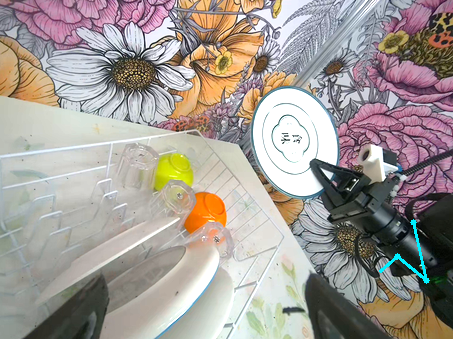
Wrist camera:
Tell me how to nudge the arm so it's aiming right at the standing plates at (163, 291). left: 3.7 cm; down: 8.1 cm
